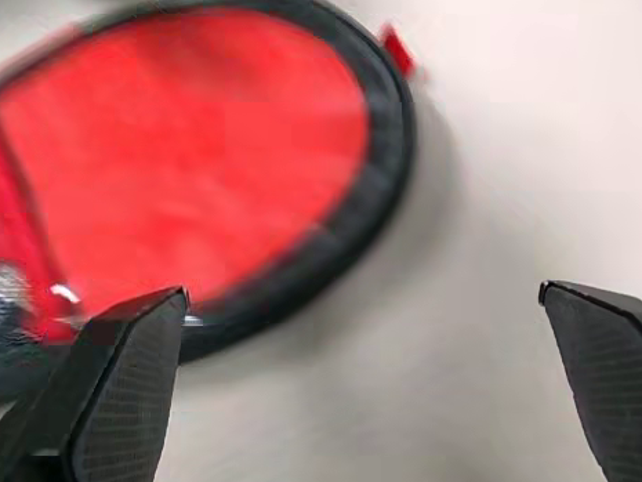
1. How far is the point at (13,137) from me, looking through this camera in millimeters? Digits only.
219
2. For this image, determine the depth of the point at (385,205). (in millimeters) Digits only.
182
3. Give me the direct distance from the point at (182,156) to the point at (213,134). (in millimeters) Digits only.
14
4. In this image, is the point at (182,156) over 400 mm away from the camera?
no
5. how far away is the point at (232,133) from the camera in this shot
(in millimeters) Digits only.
209
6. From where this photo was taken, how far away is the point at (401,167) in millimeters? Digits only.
189
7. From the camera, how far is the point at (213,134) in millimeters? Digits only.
210
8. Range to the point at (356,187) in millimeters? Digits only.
188
